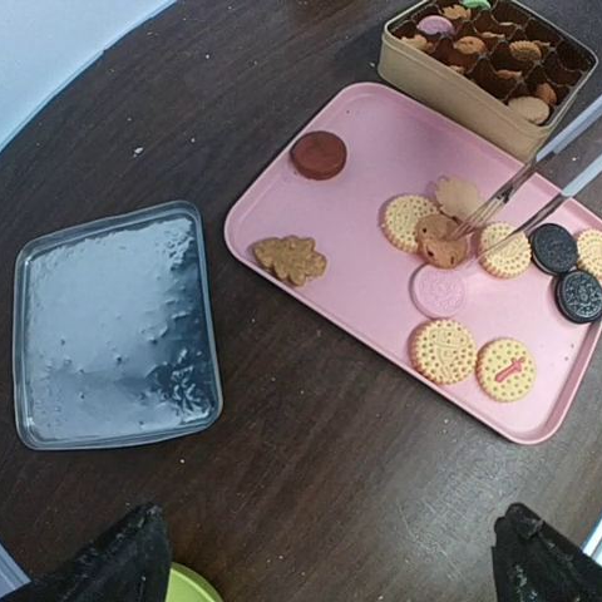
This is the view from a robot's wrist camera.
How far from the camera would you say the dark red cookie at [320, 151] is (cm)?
33.4 centimetres.
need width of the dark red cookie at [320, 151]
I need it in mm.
47 millimetres.
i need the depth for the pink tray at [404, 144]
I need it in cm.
35.3 centimetres.
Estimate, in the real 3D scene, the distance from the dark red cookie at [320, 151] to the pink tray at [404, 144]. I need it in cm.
7.9 centimetres.
